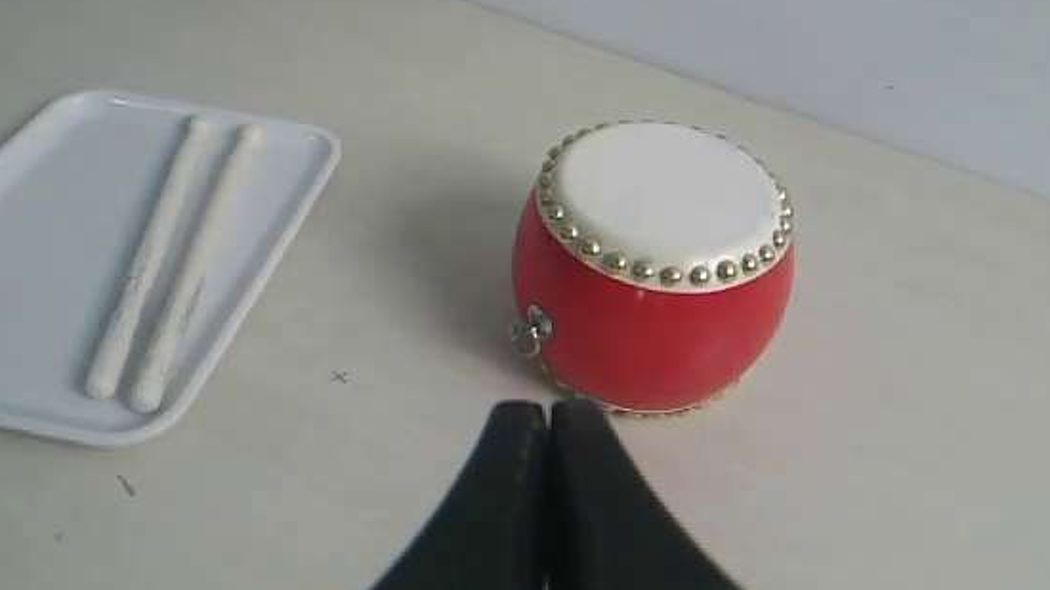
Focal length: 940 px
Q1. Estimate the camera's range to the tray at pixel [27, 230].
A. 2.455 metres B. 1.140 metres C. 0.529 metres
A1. C. 0.529 metres

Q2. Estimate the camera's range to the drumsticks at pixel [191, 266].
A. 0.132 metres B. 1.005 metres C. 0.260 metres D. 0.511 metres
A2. D. 0.511 metres

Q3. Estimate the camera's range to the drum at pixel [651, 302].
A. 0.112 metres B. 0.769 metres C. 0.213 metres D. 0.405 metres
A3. D. 0.405 metres

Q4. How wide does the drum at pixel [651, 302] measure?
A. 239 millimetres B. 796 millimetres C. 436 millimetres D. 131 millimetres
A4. D. 131 millimetres

